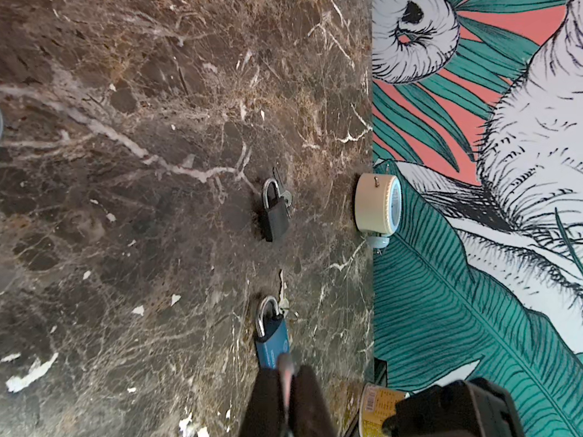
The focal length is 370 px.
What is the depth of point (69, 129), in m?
0.179
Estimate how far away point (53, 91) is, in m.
0.173
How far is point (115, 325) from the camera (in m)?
0.200
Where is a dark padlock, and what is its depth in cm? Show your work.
Pixel: (274, 216)
Edges: (275, 179), (275, 241)
Span in pixels = 241 - 179 = 62 px
True span ≈ 5.2 cm
Distance = focal length × true span / span in pixels = 370 × 5.2 / 62 = 31.0 cm
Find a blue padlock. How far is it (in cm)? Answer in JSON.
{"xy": [270, 326], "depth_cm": 32.6}
